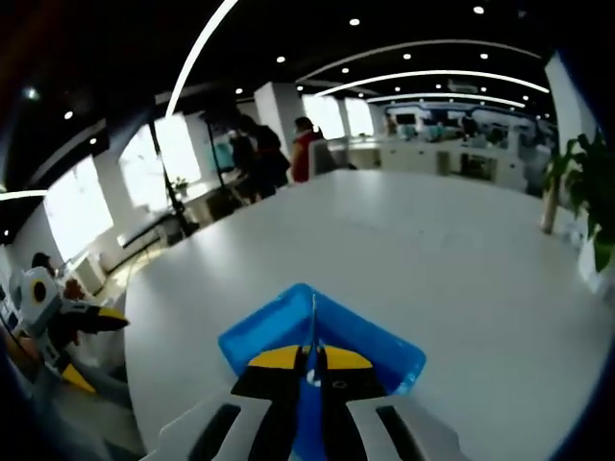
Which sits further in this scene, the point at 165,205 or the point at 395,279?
the point at 165,205

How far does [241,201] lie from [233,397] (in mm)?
2504

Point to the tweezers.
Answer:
(312,322)

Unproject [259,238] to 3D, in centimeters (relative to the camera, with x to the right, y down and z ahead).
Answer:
(-13.1, -2.1, 52.1)

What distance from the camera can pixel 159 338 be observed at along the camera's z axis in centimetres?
25.8

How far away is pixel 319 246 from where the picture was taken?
42.5 cm

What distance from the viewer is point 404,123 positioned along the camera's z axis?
3.988m

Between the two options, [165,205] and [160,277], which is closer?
[160,277]

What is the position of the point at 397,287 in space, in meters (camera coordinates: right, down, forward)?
(0.128, 0.060, 0.275)

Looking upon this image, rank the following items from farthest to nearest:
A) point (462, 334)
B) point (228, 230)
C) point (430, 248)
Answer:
point (228, 230), point (430, 248), point (462, 334)

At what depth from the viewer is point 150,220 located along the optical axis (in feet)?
2.276

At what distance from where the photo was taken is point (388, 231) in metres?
0.418

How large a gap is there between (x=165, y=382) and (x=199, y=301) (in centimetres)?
17.7

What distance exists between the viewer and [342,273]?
1.091 feet

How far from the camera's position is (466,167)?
3.263m

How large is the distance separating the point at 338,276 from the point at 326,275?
2.2 centimetres

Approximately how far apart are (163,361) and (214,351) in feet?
0.328

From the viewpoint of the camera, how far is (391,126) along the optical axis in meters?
4.272
